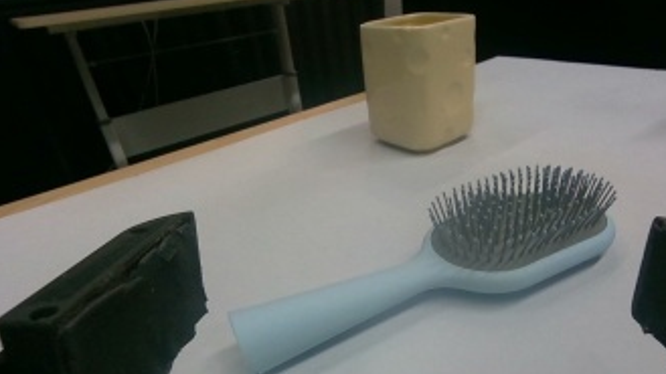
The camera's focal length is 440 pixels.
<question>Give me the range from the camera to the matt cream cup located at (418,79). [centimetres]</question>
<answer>37.0</answer>
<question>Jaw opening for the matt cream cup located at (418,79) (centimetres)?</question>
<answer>10.1</answer>
